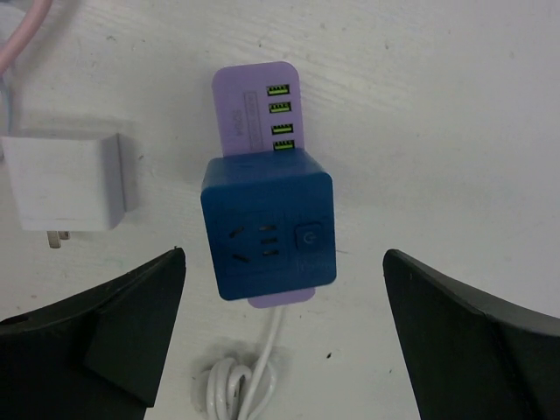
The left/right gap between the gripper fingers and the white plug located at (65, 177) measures 12 cm left.
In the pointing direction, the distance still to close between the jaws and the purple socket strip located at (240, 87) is 9 cm.
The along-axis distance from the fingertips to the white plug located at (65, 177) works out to 6 cm.
